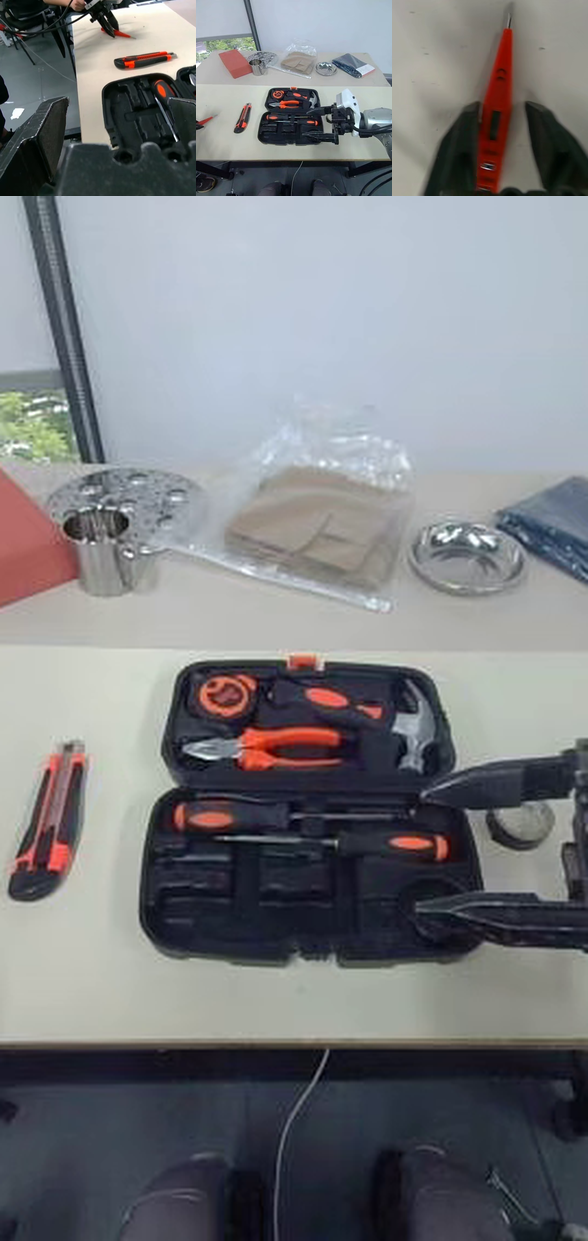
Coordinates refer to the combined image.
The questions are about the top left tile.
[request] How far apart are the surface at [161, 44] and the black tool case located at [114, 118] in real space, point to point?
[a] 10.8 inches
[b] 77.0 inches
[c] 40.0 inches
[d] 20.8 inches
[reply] [a]
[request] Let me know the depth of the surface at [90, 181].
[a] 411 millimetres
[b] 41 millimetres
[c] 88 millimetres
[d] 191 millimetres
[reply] [b]
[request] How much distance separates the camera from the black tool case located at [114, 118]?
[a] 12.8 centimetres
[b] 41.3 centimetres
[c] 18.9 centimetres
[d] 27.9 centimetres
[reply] [d]
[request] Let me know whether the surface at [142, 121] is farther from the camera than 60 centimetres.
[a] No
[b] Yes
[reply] [a]
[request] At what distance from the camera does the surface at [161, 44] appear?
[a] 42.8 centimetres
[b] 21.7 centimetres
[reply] [a]
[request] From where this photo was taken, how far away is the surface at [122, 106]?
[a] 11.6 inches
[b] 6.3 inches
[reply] [a]
